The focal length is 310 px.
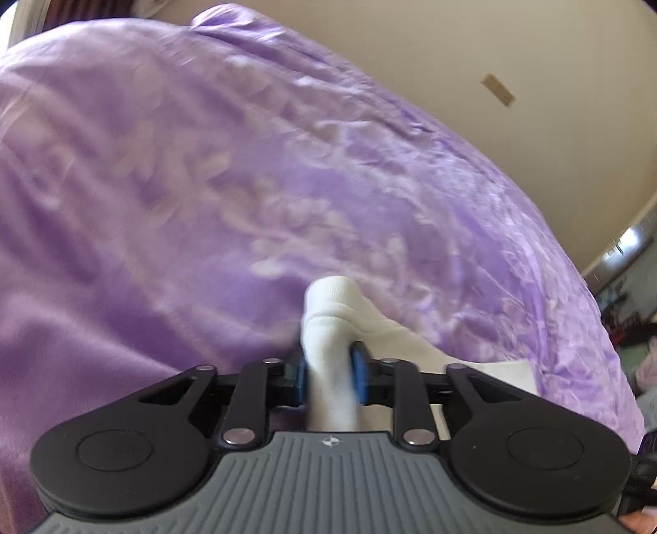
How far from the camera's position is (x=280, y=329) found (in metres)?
0.14

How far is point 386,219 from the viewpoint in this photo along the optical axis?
27.8 cm

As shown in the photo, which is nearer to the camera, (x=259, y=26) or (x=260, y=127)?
(x=260, y=127)

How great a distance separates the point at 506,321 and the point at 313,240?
0.895ft

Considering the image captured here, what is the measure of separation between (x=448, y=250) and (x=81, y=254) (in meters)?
0.34

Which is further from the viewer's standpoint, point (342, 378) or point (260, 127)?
point (260, 127)

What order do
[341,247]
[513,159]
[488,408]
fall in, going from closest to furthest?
[488,408] → [341,247] → [513,159]

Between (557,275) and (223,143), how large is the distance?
2.421 feet

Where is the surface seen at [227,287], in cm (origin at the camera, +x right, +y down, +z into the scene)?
(-4.9, 0.6, 14.1)

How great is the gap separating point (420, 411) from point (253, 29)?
2.262 ft

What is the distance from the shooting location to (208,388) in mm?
82

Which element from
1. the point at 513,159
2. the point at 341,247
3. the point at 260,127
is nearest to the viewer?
the point at 341,247

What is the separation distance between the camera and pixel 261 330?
13.6 cm

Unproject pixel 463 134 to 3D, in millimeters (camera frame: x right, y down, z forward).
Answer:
(827, -860, 1633)

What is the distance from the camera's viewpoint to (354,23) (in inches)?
48.46

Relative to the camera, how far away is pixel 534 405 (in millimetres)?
63

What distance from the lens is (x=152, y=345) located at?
0.10m

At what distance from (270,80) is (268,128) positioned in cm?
8.9

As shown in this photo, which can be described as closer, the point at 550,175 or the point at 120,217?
the point at 120,217

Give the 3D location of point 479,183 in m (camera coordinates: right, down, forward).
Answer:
(0.404, -0.244, 0.733)

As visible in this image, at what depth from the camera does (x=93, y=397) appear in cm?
7.4

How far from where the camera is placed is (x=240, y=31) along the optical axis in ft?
1.44

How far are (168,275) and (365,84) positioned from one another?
2.695ft
